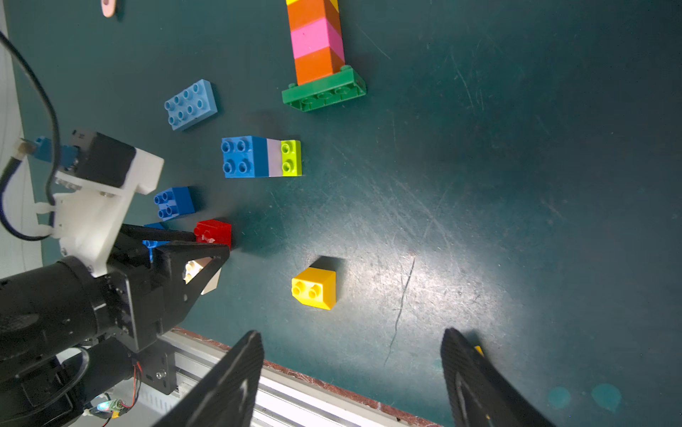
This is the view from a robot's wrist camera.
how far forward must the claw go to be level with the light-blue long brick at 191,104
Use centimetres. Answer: 22.0 centimetres
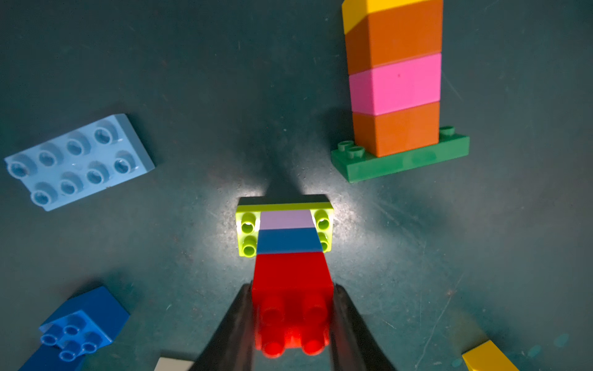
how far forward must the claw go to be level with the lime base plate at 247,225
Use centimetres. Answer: 3.3 centimetres
